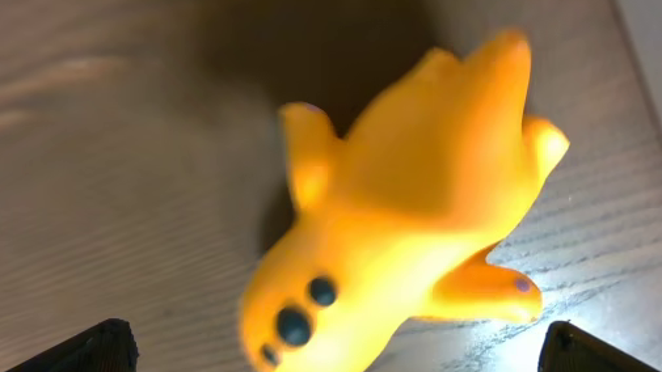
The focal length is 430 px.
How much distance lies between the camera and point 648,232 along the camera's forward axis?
0.599 ft

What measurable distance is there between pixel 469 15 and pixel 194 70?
0.12m

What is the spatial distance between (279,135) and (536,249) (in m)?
0.13

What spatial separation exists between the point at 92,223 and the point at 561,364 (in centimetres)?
21.7

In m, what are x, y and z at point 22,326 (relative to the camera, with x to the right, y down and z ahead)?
(-0.175, 0.080, 0.238)

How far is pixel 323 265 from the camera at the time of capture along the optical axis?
5.25 inches

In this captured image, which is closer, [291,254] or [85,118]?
[291,254]

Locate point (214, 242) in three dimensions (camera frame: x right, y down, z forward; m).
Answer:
(-0.058, 0.028, 0.211)

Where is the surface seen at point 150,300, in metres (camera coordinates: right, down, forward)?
(-0.096, 0.061, 0.223)

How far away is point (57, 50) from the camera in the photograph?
203mm

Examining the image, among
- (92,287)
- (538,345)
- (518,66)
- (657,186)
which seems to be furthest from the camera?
(92,287)

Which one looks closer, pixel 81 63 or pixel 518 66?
pixel 518 66

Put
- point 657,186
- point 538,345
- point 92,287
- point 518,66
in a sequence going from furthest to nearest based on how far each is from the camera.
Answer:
point 92,287 > point 538,345 > point 657,186 > point 518,66

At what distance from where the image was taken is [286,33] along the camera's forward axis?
0.19m

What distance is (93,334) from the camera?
0.272 feet

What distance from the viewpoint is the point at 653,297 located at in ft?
0.61

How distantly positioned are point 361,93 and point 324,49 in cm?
2.5

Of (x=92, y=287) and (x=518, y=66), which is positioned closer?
(x=518, y=66)

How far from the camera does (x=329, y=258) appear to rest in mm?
133

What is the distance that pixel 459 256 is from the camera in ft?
0.43

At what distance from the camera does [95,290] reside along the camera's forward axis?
0.23m

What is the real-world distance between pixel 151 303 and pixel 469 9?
0.21 meters
